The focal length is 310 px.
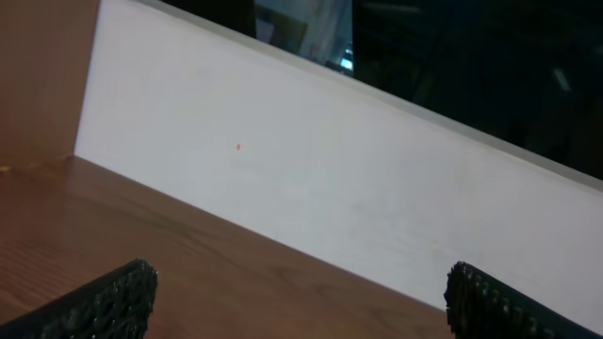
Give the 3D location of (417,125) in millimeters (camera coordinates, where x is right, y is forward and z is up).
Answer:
(219, 587, 84)

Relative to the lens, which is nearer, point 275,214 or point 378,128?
point 378,128

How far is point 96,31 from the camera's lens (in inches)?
23.99

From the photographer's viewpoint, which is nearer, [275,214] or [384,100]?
[384,100]

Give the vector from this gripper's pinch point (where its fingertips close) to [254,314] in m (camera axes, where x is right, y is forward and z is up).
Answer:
(-0.073, 0.364, -0.184)

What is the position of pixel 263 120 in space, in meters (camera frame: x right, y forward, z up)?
(-0.081, 0.615, 0.099)

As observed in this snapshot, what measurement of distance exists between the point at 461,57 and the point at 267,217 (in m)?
0.495

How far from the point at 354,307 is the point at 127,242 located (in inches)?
16.09

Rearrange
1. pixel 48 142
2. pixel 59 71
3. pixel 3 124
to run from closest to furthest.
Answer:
pixel 3 124
pixel 59 71
pixel 48 142

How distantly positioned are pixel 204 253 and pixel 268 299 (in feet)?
0.460

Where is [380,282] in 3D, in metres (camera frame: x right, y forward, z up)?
(0.166, 0.664, -0.247)

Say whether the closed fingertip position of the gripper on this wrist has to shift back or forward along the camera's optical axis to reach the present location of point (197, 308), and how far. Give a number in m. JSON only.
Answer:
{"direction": "forward", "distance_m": 0.332}

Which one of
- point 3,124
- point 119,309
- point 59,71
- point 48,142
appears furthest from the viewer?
point 48,142

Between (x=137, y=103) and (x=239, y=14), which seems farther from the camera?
(x=137, y=103)

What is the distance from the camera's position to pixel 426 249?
636mm

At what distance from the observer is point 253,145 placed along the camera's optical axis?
0.629m

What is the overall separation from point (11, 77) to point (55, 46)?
0.088 metres

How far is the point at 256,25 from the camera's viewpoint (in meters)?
0.594

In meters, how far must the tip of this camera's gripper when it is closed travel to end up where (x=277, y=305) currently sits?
0.438

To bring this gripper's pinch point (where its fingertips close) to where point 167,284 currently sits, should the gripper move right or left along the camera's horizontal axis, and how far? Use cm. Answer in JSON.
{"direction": "left", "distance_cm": 19.9}

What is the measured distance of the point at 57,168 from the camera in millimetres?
609

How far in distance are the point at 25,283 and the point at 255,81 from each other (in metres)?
0.459

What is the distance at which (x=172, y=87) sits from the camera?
62.1cm

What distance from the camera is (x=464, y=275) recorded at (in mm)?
88

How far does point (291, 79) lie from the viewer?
592 millimetres

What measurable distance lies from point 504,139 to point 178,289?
0.641 meters

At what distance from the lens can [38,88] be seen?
536 mm
